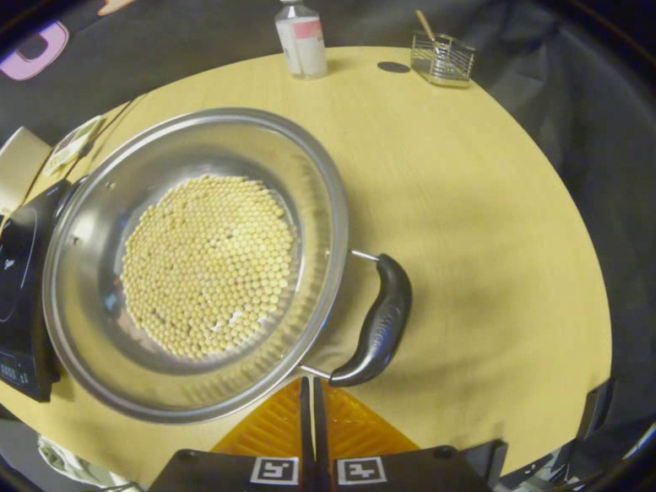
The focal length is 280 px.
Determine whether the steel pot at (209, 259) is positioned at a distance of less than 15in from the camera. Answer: yes
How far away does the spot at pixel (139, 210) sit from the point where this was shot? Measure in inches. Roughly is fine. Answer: I'd estimate 10in.
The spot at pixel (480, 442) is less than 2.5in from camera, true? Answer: no
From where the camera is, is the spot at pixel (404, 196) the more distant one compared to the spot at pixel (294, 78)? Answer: no
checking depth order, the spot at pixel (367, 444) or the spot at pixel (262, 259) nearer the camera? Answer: The spot at pixel (367, 444), by the look of it.
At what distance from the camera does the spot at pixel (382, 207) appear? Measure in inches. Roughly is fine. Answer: Roughly 9in.
